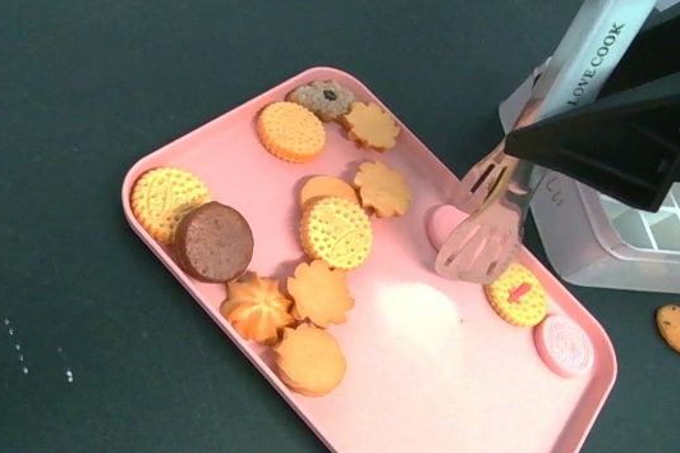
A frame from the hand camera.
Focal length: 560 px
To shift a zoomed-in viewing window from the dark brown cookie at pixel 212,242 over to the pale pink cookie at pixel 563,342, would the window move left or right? right
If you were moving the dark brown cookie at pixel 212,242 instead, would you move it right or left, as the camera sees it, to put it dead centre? right
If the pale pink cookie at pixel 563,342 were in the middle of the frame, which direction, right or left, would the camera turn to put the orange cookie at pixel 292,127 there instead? left
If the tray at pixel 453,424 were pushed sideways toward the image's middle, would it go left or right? left
